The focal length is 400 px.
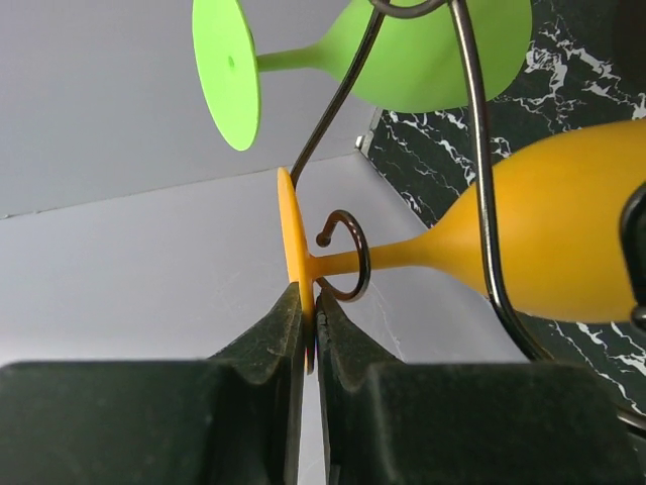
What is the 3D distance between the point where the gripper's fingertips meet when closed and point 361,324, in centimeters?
36.1

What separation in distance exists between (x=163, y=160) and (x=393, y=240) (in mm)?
348

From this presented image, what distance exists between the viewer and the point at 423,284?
557mm

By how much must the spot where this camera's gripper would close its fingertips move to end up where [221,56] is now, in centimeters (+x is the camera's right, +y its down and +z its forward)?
(-4.3, -10.8, 3.6)

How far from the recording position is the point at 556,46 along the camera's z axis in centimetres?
36.6

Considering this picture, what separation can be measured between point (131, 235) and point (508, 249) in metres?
0.48

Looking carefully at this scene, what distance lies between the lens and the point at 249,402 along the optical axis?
4.4 centimetres

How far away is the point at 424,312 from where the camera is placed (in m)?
0.53

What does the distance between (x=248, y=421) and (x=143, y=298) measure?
17.78 inches

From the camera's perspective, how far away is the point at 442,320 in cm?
52.4

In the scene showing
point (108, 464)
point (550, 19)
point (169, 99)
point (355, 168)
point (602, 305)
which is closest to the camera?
point (108, 464)

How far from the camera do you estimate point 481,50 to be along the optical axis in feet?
0.68

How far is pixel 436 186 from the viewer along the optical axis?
543mm

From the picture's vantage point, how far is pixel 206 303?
0.47m

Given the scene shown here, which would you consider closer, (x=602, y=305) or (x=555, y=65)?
(x=602, y=305)

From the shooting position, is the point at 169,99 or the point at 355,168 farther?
the point at 355,168

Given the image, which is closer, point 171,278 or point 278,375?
point 278,375

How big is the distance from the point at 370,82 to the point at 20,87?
15.17 inches

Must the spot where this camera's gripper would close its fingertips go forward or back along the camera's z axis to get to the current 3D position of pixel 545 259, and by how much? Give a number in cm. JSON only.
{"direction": "back", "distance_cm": 1.9}

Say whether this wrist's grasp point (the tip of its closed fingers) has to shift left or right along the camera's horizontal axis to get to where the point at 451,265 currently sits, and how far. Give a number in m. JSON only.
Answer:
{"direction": "right", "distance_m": 0.052}

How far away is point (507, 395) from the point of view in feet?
0.10

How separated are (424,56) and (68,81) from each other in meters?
0.39

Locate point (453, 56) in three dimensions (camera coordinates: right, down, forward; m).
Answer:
(0.072, -0.098, 0.204)

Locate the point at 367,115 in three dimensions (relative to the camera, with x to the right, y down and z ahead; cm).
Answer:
(8.5, -21.1, 64.5)

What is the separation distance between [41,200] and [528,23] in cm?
54.2

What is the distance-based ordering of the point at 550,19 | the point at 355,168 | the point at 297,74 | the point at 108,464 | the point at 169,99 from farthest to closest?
the point at 355,168
the point at 297,74
the point at 169,99
the point at 550,19
the point at 108,464

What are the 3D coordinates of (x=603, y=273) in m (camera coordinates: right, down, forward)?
(0.093, 0.009, 0.126)
